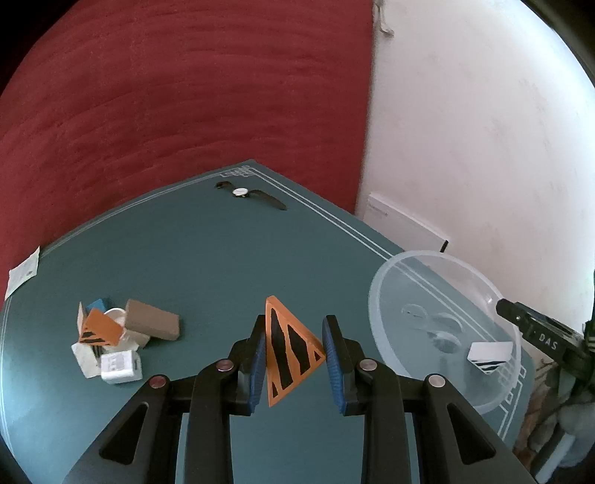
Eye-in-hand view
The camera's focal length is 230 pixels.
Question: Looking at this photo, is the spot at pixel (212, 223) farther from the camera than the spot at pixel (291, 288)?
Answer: Yes

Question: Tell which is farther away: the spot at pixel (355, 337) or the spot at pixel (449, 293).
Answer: Farther: the spot at pixel (449, 293)

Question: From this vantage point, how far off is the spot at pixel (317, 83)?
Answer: Roughly 54.1 centimetres from the viewpoint.

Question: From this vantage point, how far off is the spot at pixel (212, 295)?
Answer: Close to 25.7 centimetres.

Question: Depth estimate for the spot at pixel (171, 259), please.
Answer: Around 29.6 centimetres.

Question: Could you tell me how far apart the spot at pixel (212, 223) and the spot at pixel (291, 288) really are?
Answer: About 18.7 centimetres.

